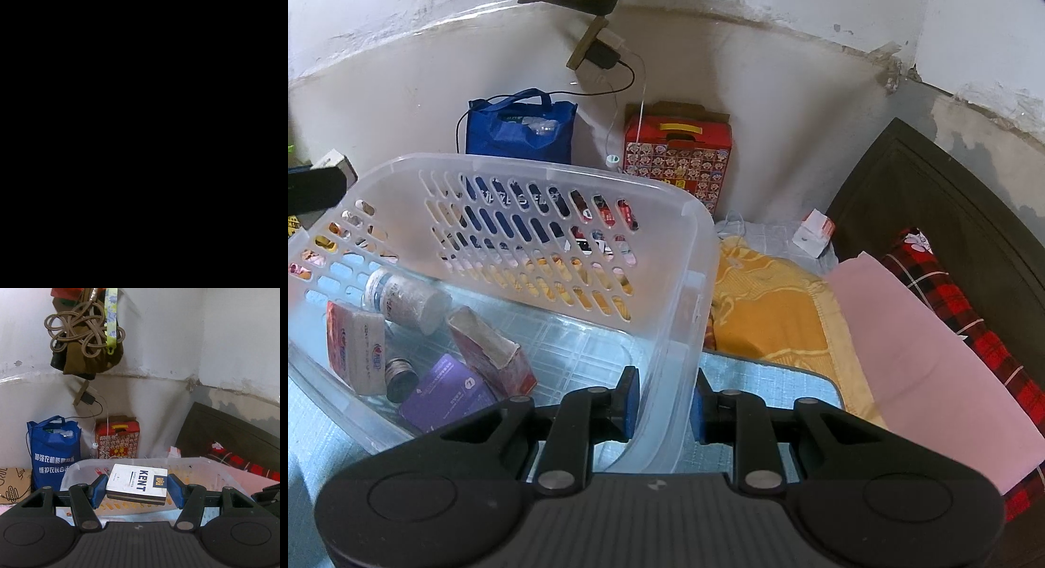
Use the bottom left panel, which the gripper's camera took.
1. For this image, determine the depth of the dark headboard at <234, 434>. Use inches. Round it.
Somewhere near 35 in.
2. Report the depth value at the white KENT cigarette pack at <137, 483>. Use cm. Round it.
Somewhere near 13 cm.
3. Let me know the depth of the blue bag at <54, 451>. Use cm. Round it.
Maybe 62 cm.
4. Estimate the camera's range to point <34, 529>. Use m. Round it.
I'd estimate 0.04 m.
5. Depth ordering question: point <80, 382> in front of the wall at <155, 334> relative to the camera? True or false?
True.
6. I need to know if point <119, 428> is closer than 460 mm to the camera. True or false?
False.
